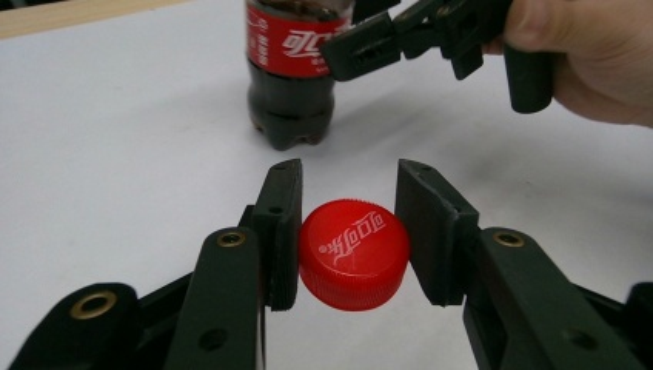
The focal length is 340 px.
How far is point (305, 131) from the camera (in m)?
0.236
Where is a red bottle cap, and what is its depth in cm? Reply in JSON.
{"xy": [354, 255], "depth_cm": 8.5}
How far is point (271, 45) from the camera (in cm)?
19.3
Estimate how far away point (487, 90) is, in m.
0.332
